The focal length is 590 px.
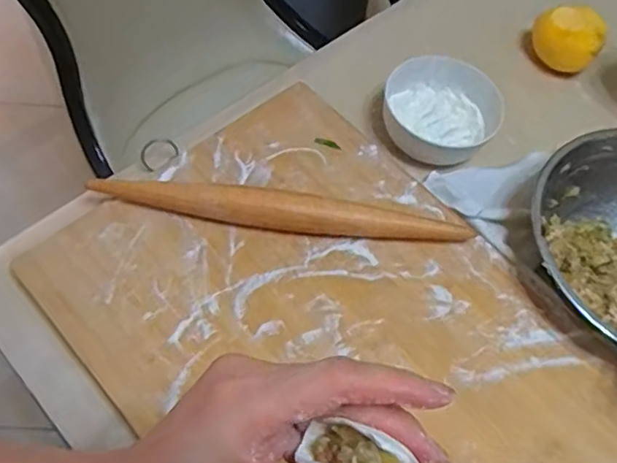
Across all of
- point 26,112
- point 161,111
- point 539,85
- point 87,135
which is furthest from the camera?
point 26,112

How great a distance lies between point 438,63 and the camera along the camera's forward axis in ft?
1.863

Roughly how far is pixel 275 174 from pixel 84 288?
0.614 ft

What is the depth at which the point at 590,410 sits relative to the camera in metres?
0.439

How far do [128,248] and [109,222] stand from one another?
0.029 metres

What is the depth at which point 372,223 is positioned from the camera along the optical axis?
19.11 inches

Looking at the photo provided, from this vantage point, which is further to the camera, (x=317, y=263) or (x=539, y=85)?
(x=539, y=85)

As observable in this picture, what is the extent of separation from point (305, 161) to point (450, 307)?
18.3 cm

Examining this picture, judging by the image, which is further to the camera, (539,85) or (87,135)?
(87,135)

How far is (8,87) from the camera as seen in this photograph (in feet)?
4.952

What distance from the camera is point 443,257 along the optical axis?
19.39 inches

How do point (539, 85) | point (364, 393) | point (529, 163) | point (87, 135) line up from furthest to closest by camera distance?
1. point (87, 135)
2. point (539, 85)
3. point (529, 163)
4. point (364, 393)

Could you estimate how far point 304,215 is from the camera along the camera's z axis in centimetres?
48.3

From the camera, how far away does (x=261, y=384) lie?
0.713 ft

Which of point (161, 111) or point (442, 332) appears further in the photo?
point (161, 111)

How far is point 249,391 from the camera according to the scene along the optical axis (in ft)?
0.712

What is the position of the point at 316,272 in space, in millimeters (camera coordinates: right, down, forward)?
(7, 33, 480)

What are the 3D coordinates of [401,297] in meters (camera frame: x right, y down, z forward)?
(0.075, 0.053, 0.475)

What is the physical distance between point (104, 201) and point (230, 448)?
0.335 metres

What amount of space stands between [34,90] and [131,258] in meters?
1.272

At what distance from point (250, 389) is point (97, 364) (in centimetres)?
26.9

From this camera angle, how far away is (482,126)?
1.910 ft

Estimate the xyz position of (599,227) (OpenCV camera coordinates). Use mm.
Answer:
(255, -4, 516)
